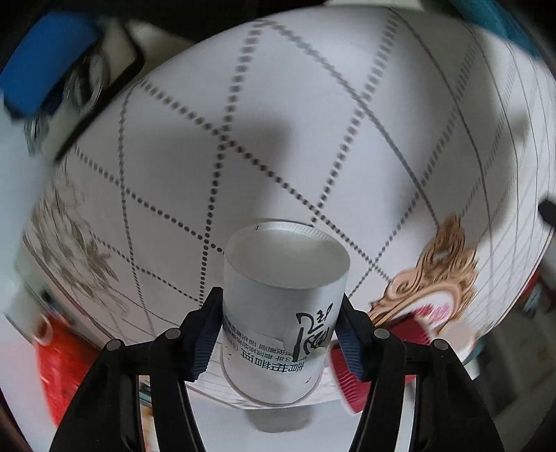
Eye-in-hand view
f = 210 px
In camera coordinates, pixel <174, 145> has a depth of 0.086 m.
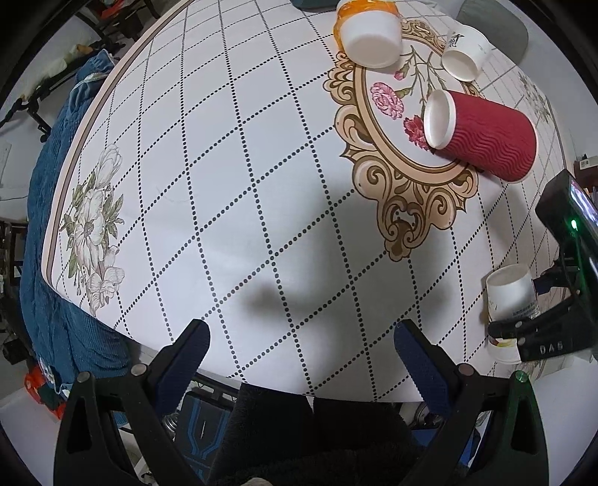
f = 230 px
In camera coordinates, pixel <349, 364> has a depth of 0.189 m.
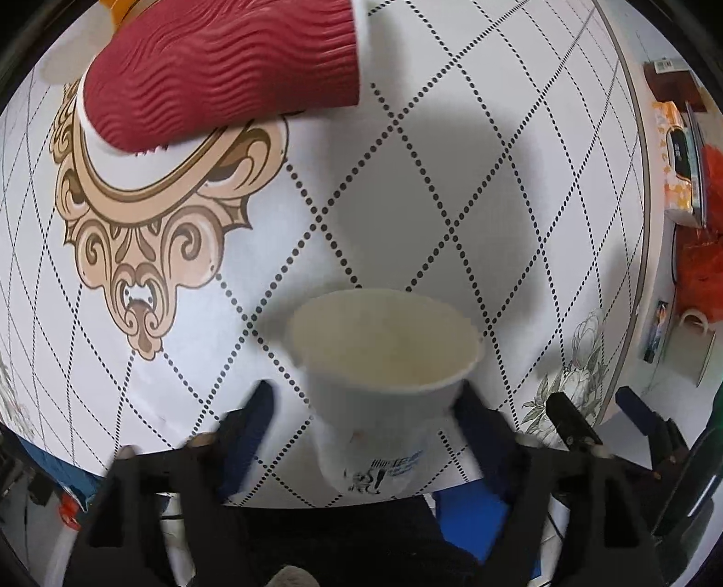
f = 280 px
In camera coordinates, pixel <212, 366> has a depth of 0.139 m.
